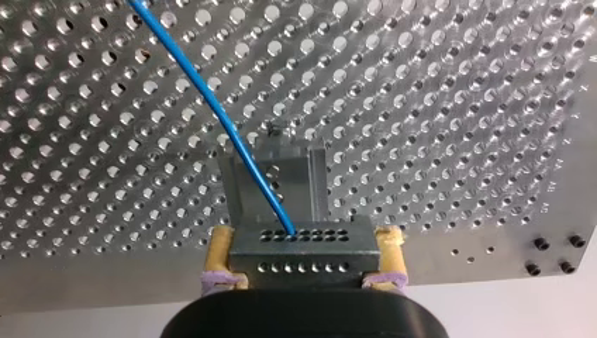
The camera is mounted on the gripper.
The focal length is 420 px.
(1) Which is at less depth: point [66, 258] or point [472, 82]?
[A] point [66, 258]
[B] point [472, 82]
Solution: [B] point [472, 82]
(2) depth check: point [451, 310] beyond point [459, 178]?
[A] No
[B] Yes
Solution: [B] Yes
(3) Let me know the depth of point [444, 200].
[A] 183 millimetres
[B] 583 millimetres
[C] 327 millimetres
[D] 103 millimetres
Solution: [C] 327 millimetres
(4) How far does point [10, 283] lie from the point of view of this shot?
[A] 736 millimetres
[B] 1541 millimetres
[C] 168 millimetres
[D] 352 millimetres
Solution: [D] 352 millimetres
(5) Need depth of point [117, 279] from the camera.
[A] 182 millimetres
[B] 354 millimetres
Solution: [B] 354 millimetres
